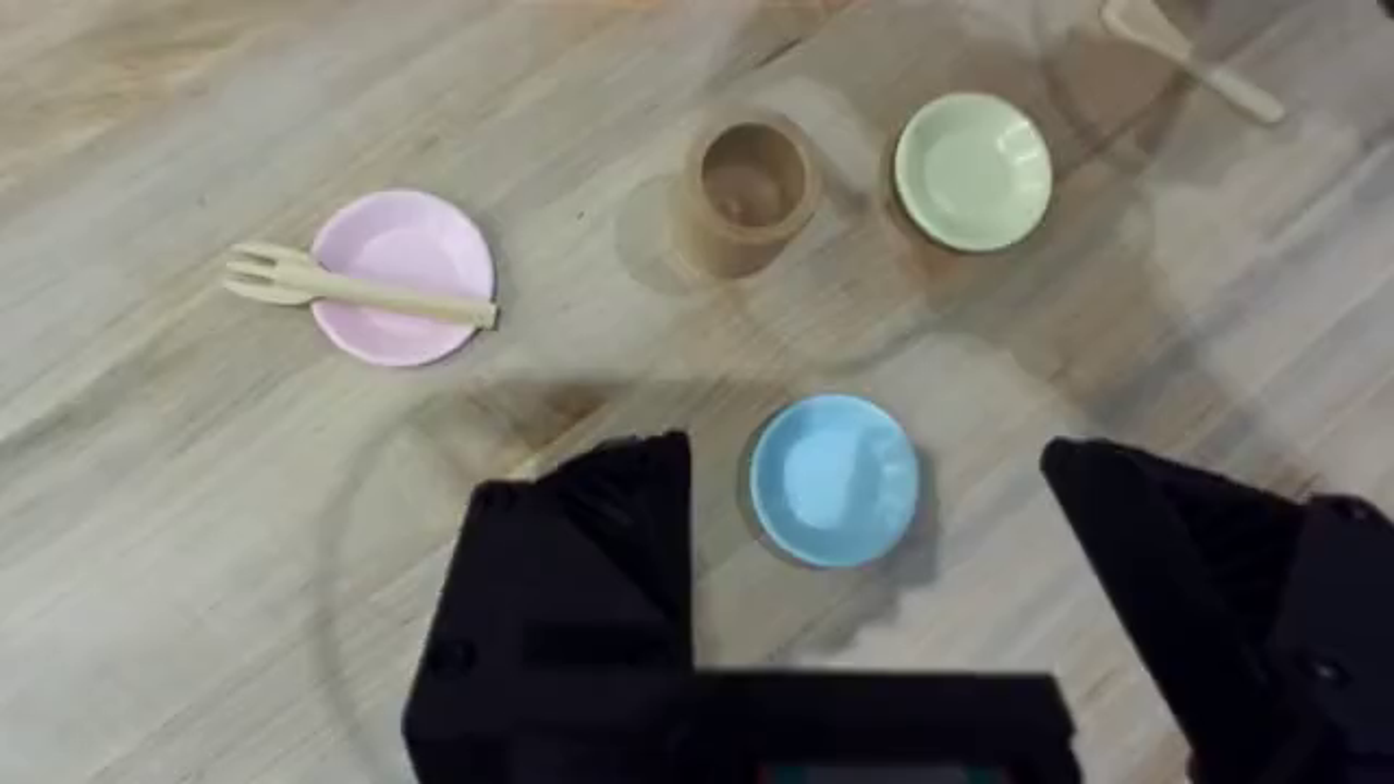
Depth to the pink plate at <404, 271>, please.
Around 0.355 m.
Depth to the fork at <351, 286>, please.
Around 0.339 m.
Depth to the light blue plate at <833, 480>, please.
Around 0.370 m.
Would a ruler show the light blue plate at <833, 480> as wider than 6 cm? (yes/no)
Yes.
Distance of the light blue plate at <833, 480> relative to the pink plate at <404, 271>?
Around 0.217 m.
